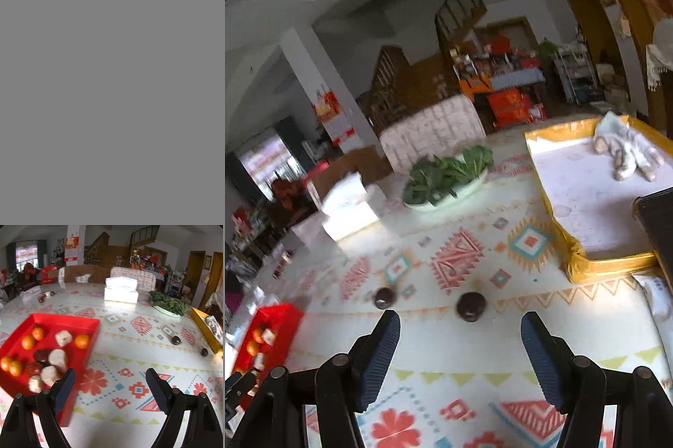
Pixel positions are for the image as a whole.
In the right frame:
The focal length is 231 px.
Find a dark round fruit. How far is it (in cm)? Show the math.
Location: (471, 306)
Opposite edges: (462, 318), (479, 293)
Apparent span = sqrt((479 - 462)^2 + (318 - 293)^2) = 30 px
Real span ≈ 2.8 cm
Distance = focal length * real span / apparent span = 231 * 2.8 / 30 = 21.6 cm
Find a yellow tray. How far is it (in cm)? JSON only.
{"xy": [608, 265], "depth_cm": 15.6}
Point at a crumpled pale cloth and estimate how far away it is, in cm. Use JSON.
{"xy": [626, 150], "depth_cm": 24.8}
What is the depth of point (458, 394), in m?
0.167
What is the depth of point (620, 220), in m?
0.214
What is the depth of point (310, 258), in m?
0.526
